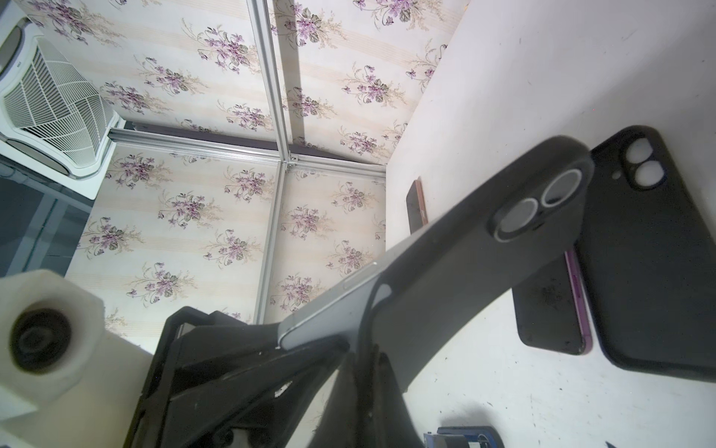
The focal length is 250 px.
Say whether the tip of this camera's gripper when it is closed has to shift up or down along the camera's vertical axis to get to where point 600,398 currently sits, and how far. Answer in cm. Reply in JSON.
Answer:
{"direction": "down", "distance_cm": 7.5}

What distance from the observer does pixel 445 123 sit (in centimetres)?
48.9

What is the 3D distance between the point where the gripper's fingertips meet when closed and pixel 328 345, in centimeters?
2.7

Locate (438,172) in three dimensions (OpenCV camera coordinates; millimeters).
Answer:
(151, -91, 502)

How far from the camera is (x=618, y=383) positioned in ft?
0.59

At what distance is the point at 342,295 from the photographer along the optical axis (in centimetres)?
10.6

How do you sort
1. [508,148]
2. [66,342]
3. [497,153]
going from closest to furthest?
1. [66,342]
2. [508,148]
3. [497,153]

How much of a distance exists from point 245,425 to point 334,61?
69.5 cm

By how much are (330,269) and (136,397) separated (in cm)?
74.3

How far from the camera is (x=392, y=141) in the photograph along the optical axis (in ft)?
2.78

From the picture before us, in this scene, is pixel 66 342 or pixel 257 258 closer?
pixel 66 342

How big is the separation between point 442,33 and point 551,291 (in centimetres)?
51.7

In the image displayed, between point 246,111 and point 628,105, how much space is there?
2.934 feet

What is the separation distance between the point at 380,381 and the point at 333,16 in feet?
2.14

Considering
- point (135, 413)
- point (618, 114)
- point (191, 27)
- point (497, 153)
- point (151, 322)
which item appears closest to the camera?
point (135, 413)

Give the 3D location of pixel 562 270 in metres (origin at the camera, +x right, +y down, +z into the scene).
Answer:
(0.175, 0.041, 0.220)

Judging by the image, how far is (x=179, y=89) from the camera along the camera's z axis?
75.4cm

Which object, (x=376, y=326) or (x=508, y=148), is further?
(x=508, y=148)

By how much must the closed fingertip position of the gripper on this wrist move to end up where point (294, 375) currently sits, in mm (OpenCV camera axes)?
(-31, 16, 22)

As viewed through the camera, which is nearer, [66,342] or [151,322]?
[66,342]

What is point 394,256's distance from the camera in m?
0.10

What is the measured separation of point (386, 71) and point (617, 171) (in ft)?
1.83

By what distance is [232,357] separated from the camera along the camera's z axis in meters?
0.12

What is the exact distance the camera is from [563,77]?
0.24m

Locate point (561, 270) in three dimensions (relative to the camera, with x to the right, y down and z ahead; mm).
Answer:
(175, 41, 221)

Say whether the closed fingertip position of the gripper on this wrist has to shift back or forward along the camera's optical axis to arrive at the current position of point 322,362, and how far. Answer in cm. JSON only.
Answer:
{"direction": "forward", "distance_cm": 2.7}

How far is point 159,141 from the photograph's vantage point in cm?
86.4
